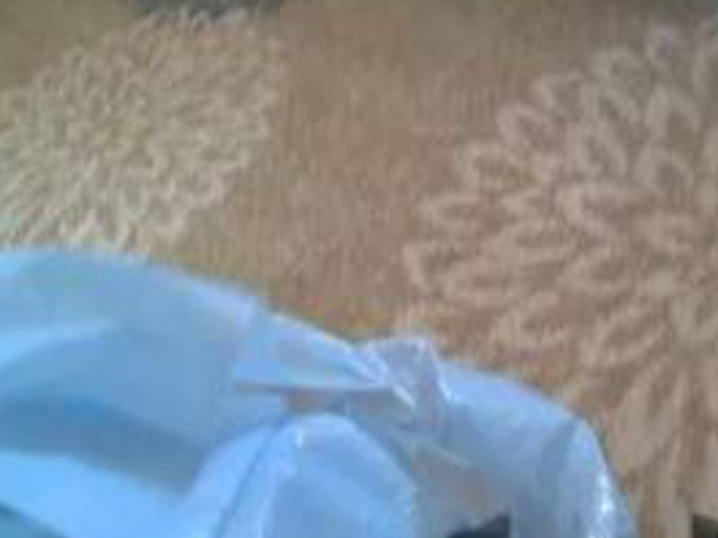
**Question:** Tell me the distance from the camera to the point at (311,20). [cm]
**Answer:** about 86.9 cm

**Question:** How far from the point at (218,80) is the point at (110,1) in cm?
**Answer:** about 22.6 cm

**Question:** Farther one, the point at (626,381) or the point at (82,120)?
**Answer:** the point at (82,120)

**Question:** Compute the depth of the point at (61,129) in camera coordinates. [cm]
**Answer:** about 87.3 cm

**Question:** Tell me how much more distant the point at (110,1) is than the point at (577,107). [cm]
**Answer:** about 34.2 cm

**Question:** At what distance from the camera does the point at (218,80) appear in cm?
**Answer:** about 84.5 cm

